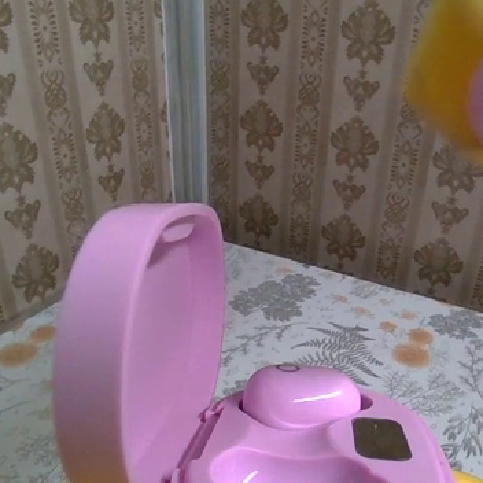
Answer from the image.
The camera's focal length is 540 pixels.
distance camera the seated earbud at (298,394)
9.0 centimeters.
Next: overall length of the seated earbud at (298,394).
2.1 centimeters.
